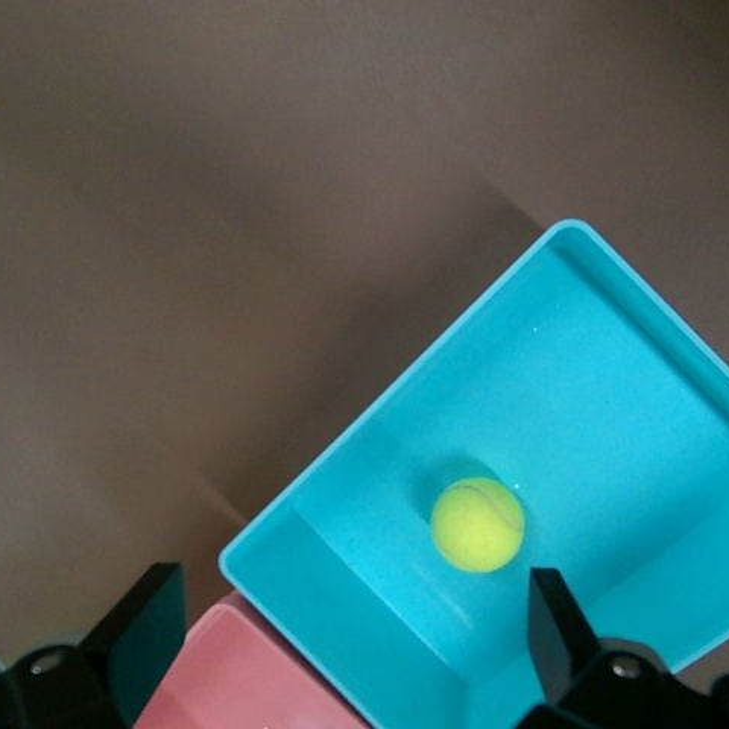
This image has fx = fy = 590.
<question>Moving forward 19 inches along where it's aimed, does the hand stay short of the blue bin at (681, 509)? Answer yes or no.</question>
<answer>No</answer>
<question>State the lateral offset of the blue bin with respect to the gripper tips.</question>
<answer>8.6 inches right</answer>
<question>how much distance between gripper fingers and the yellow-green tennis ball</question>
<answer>9.6 inches</answer>
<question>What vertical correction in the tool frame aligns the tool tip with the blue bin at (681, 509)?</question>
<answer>2.9 inches down</answer>
